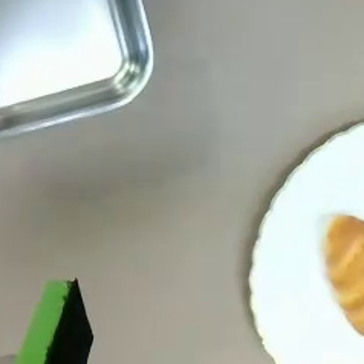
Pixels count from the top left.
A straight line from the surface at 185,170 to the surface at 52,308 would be 251 millimeters long.
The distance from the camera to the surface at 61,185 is 363 millimeters.
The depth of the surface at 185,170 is 373 millimeters.
